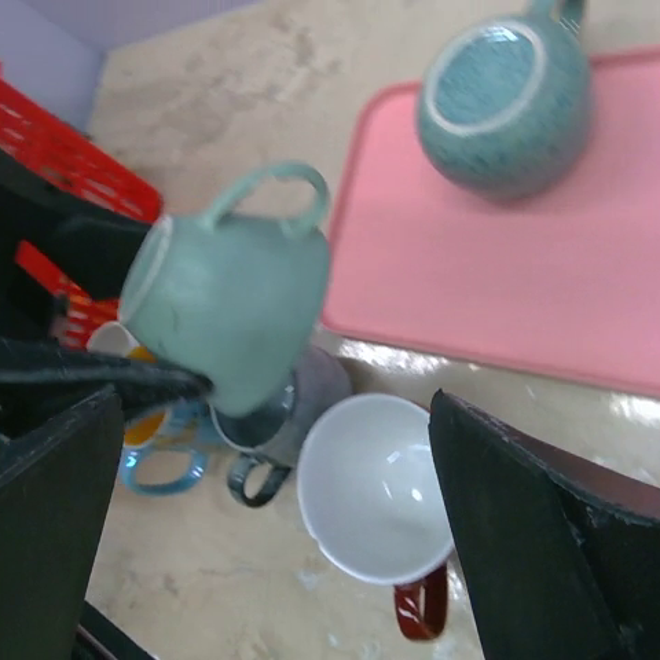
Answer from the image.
So in this frame, is the mug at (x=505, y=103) off to the right or the left of the gripper? Right
Tell me: right or left, which direction moves the gripper away from the pink tray at (x=578, y=282)? Left
Taking the mug as the starting point, is the pink tray at (x=578, y=282) up or down in the frame? Down
